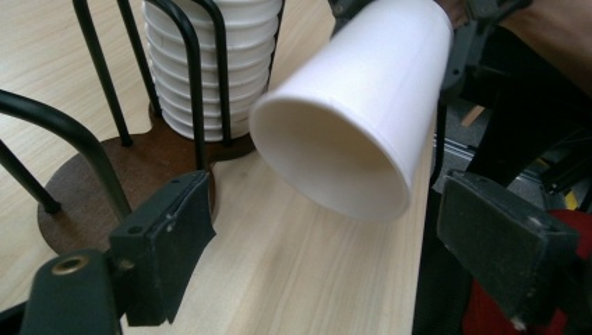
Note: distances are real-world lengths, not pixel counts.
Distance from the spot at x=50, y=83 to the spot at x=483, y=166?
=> 55.1cm.
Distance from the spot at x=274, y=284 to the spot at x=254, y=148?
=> 11.5cm.
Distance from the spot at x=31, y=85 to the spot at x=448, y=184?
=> 33.0cm.
